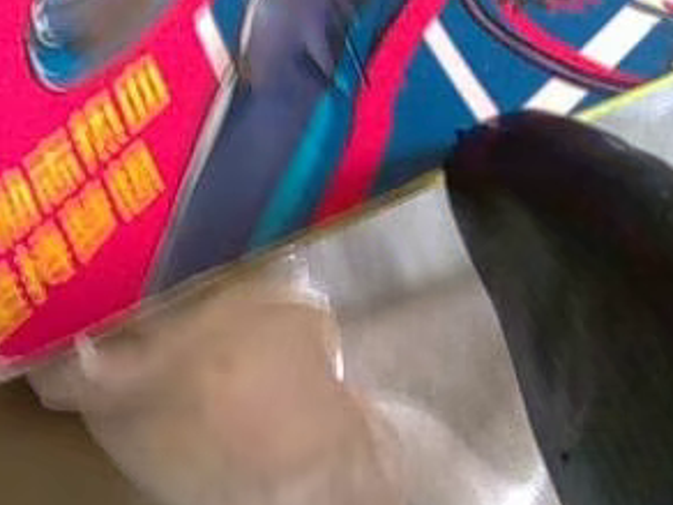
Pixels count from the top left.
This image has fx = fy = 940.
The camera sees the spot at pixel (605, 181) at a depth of 83mm.
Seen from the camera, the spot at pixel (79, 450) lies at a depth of 118mm.
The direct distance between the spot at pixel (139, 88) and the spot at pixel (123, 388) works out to 36mm.
